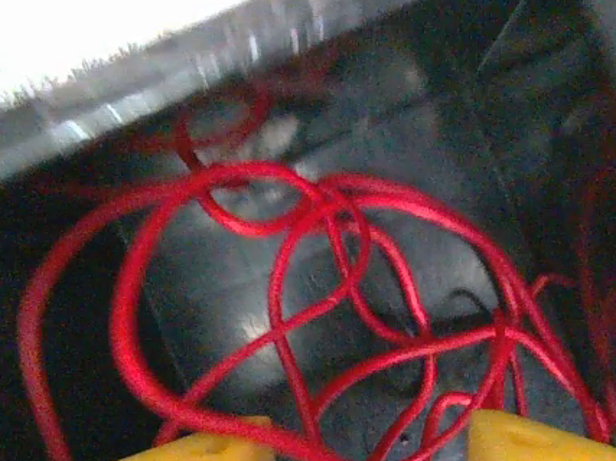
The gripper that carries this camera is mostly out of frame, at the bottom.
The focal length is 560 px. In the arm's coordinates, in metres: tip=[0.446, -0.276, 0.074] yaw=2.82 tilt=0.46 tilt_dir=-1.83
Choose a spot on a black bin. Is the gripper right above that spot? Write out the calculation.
Black bin: pixel (572, 92)
Spot straight below the gripper: (373, 382)
Offset right in the image: about 0.031 m
Offset up in the image: about 0.056 m
Image right, in the arm's axes = (cos(yaw), sin(yaw)) = (cos(2.82), sin(2.82)) = (-0.949, 0.316)
Image up, in the arm's axes = (-sin(yaw), cos(yaw)) = (-0.316, -0.949)
Move = offset right * image right + offset up * image up = 0.031 * (-0.949, 0.316) + 0.056 * (-0.316, -0.949) = (-0.047, -0.043) m
Target = tip + move = (0.446, -0.276) + (-0.047, -0.043) = (0.399, -0.319) m
Distance to move = sqrt((-0.047)^2 + (-0.043)^2) = 0.064 m
Lined up (within 0.02 m)? 0.064 >= 0.02, so no
